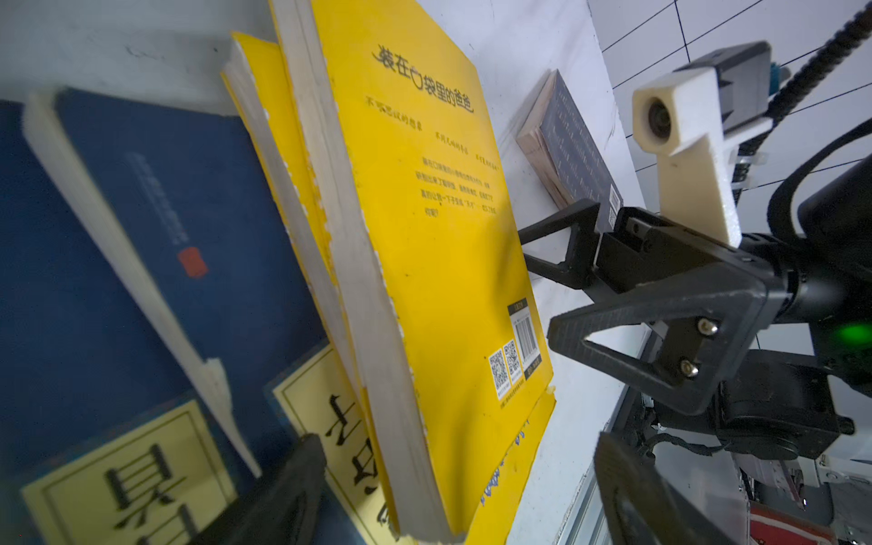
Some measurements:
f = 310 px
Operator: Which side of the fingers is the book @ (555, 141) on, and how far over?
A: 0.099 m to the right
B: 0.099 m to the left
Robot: A: 0.099 m to the right
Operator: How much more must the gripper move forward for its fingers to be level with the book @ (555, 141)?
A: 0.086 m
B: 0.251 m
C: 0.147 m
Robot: B: 0.251 m
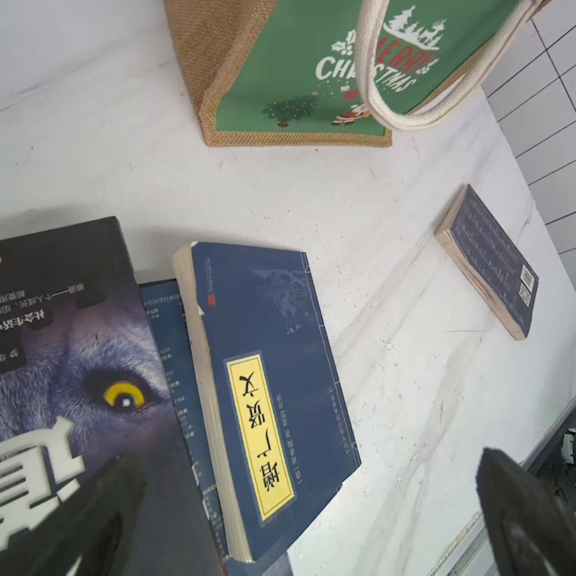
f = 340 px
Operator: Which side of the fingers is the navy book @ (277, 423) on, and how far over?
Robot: 0.018 m to the left
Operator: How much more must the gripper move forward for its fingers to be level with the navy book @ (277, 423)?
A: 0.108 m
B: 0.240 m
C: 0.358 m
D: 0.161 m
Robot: A: 0.108 m
